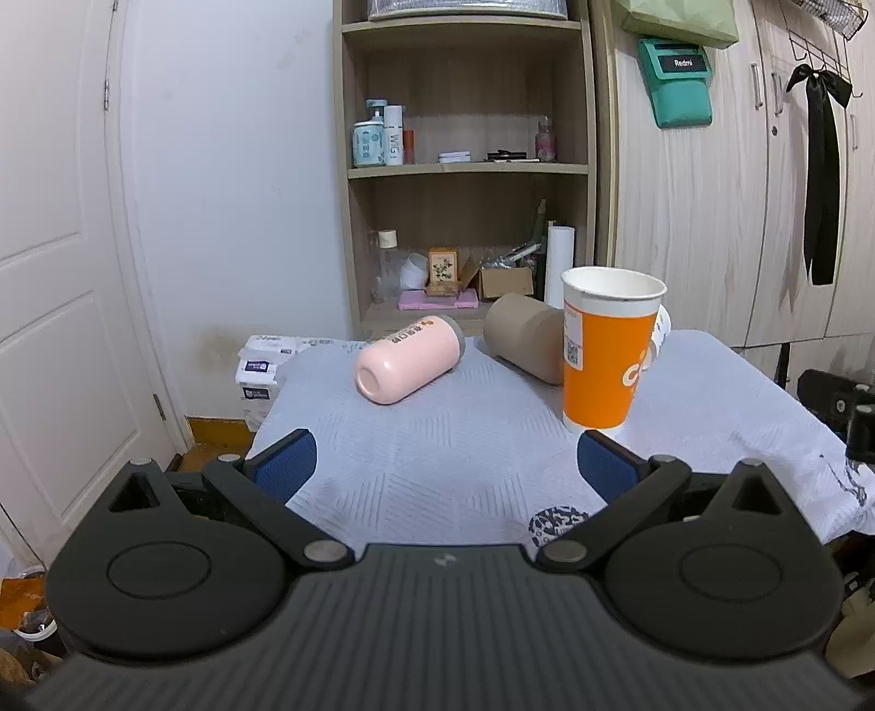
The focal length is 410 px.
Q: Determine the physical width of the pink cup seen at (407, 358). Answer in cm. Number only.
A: 6.2
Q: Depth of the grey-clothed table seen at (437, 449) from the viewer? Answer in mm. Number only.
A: 330
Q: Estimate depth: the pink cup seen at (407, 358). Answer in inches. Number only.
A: 15.1
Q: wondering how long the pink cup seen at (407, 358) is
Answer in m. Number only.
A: 0.124
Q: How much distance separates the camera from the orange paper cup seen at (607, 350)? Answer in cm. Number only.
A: 29.3
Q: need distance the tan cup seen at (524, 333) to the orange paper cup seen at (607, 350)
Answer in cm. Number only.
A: 12.8
